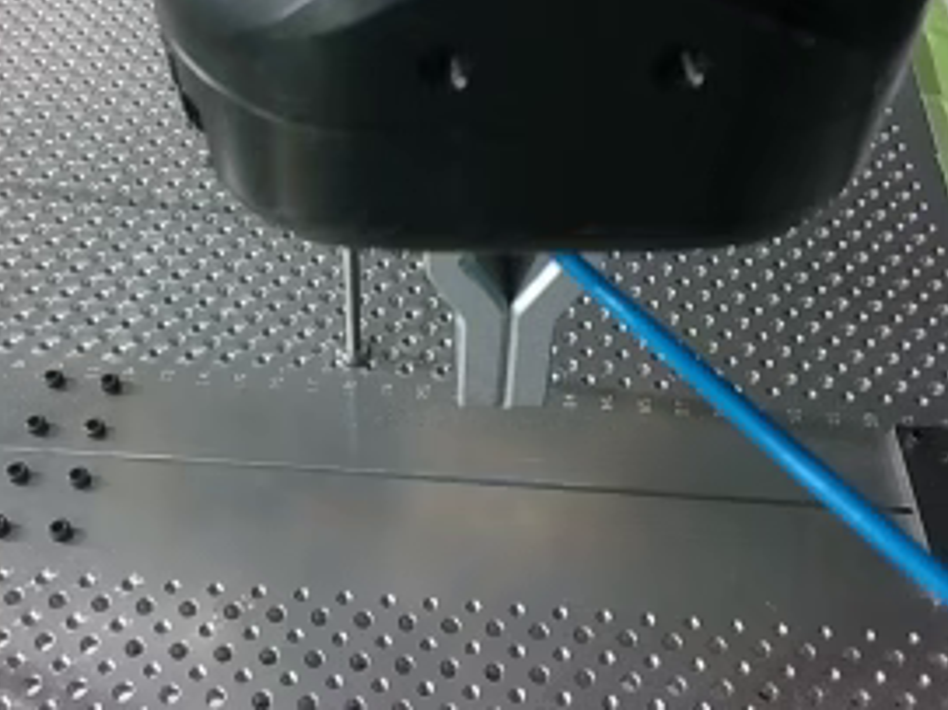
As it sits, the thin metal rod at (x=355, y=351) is 4 cm tall.
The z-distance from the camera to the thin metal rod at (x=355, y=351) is 58 cm.
